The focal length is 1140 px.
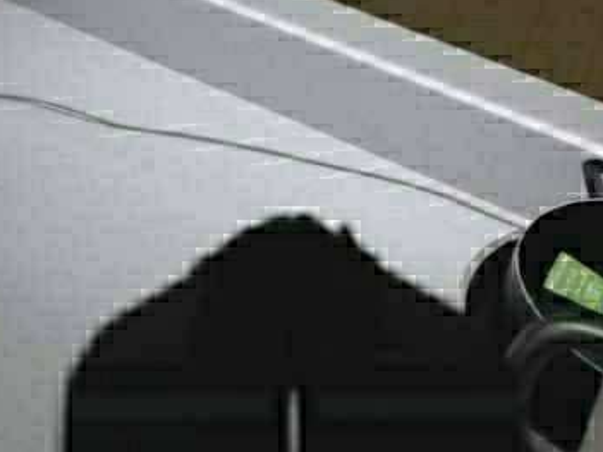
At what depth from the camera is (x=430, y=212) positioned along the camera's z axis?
3.337 feet

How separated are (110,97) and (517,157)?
388 mm

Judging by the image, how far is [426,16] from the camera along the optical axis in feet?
1.98

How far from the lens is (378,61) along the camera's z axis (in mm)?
994

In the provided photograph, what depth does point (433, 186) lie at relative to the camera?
1025 mm

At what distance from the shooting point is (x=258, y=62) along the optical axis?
1055mm

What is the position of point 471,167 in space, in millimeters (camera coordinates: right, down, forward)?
(147, -51, 993)

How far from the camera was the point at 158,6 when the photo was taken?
3.554 feet

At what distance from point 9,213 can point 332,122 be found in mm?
302

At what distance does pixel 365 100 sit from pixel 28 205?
0.30 metres

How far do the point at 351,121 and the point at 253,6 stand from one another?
0.14m

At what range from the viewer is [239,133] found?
1.07 metres

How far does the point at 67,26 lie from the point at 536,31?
0.69m

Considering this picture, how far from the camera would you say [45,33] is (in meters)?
1.16

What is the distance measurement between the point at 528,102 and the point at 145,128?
0.35m

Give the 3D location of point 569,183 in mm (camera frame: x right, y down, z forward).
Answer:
(223, -36, 952)

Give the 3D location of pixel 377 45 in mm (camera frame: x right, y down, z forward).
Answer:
(65, -156, 988)

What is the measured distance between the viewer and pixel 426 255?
968mm
